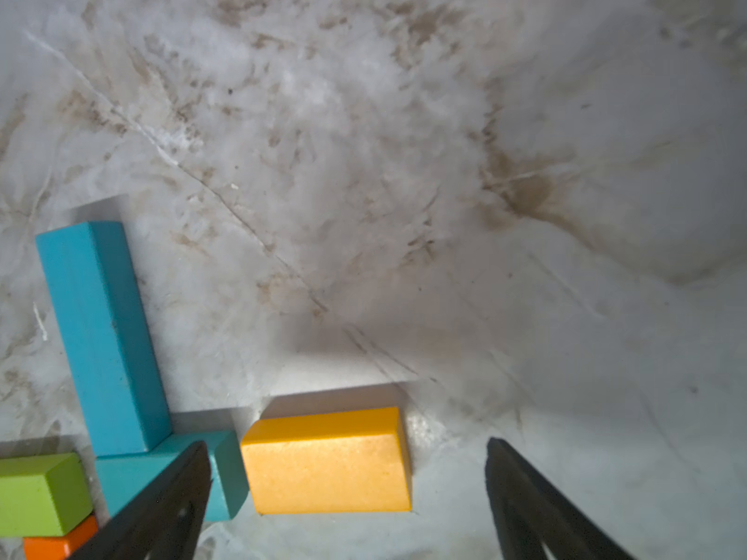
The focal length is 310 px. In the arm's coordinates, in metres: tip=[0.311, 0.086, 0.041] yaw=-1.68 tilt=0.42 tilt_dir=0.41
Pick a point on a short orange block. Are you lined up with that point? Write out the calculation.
Short orange block: at (327, 461)
Where the gripper would land: (360, 432)
Error right in the picture ≈ -0.011 m
Error up in the picture ≈ -0.011 m
Picture right, in the arm's axes = (cos(yaw), sin(yaw)) = (cos(-1.68), sin(-1.68)) = (-0.109, -0.994)
Picture up, in the arm's axes = (-sin(yaw), cos(yaw)) = (0.994, -0.109)
Move = error right · picture right + error up · picture up = -0.011 · (-0.109, -0.994) + (-0.011) · (0.994, -0.109) = (-0.010, 0.012) m
Target = tip + move = (0.311, 0.086) + (-0.010, 0.012) = (0.301, 0.098) m
Length of the move = √((-0.010)² + 0.012²) = 0.016 m
Lined up (within 0.02 m)? 0.016 < 0.02, so yes
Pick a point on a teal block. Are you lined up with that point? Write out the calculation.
Teal block: at (226, 468)
Where the gripper would land: (360, 432)
Error right in the picture ≈ -0.055 m
Error up in the picture ≈ -0.024 m
Picture right, in the arm's axes = (cos(yaw), sin(yaw)) = (cos(-1.68), sin(-1.68)) = (-0.109, -0.994)
Picture up, in the arm's axes = (-sin(yaw), cos(yaw)) = (0.994, -0.109)
Move = error right · picture right + error up · picture up = -0.055 · (-0.109, -0.994) + (-0.024) · (0.994, -0.109) = (-0.018, 0.057) m
Target = tip + move = (0.311, 0.086) + (-0.018, 0.057) = (0.293, 0.143) m
Length of the move = √((-0.018)² + 0.057²) = 0.060 m
Lined up (within 0.02 m)? 0.060 ≥ 0.02, so no
